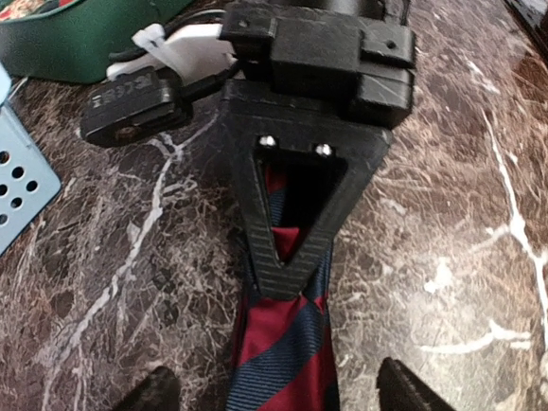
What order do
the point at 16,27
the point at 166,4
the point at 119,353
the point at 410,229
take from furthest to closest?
1. the point at 166,4
2. the point at 16,27
3. the point at 410,229
4. the point at 119,353

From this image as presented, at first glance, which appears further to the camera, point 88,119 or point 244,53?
point 88,119

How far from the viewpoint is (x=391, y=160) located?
187 millimetres

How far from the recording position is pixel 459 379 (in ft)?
0.402

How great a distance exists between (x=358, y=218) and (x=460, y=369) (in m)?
0.096

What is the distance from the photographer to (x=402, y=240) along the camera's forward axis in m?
0.161

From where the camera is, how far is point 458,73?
9.12 inches

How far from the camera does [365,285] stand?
0.493 ft

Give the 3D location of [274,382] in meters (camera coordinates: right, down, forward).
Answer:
(0.000, 0.070, 0.116)

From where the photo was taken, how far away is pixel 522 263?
0.485 feet

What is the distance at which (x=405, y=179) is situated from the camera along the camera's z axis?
18.0cm

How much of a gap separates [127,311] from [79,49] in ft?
0.669

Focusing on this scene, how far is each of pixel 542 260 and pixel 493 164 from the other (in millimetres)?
72

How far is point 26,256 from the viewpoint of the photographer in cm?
16.5

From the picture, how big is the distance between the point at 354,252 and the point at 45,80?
1.098 ft

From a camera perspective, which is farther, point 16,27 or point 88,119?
point 16,27

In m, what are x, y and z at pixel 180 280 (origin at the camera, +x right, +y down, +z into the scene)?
(-0.047, 0.038, 0.156)

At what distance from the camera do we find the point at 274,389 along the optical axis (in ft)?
0.375

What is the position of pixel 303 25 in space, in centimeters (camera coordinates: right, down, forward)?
(0.9, -5.6, 9.1)

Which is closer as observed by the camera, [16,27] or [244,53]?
[244,53]

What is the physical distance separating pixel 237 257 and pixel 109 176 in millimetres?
103

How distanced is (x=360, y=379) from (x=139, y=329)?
10.8 centimetres

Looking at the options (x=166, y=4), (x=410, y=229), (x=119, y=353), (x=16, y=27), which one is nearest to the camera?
(x=119, y=353)
